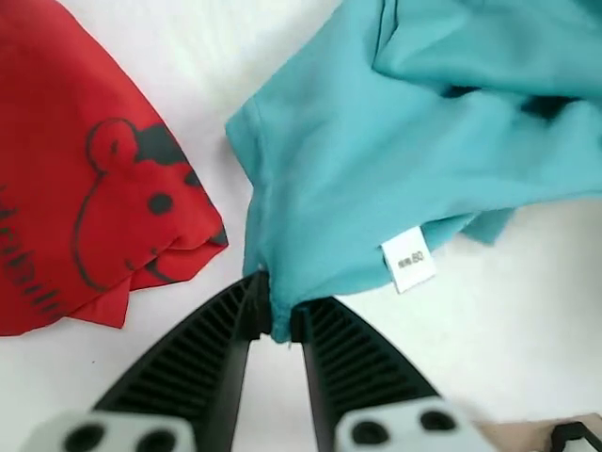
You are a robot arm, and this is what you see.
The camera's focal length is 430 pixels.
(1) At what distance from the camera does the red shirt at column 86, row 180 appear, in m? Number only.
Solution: 0.191
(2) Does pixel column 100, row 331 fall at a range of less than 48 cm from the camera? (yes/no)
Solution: Yes
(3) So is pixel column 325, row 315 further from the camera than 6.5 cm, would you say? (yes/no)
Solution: Yes
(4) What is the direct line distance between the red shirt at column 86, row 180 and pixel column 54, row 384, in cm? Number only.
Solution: 13.9
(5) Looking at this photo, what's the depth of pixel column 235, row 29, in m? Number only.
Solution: 0.189
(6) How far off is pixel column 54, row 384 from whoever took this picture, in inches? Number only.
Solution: 10.0
